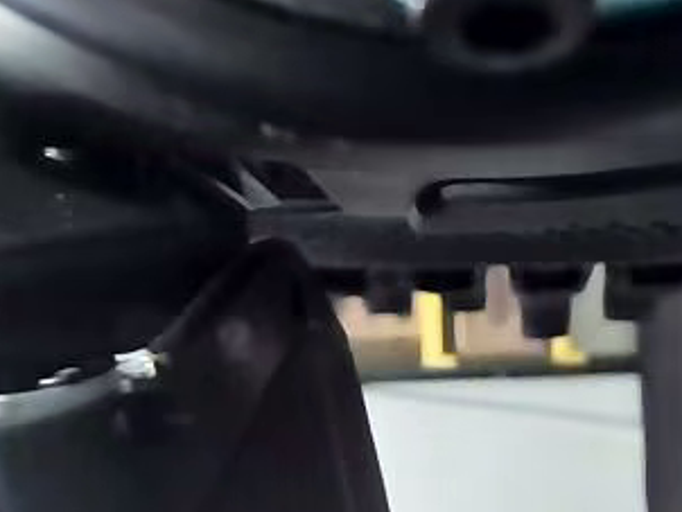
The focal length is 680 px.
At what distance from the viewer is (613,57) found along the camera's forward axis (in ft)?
0.171

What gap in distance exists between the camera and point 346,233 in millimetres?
74

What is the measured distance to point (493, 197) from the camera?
0.063 meters

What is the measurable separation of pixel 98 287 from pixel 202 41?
0.021 meters

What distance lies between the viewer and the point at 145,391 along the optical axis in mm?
48

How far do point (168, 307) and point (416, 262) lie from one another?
0.031m

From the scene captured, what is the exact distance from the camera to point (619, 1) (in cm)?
4.8

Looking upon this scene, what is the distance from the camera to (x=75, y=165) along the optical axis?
2.38 inches

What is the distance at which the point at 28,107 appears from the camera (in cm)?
5.5

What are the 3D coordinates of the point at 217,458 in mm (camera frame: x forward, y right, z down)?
(51, -9, 15)

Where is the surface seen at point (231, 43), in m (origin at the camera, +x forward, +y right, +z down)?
(0.050, -0.007, -0.014)

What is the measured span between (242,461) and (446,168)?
0.029m

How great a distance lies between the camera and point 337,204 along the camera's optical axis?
0.066m

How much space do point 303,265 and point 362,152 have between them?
0.056ft

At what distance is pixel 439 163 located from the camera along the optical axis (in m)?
0.058

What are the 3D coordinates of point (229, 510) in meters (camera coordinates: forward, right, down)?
(0.052, -0.009, 0.020)
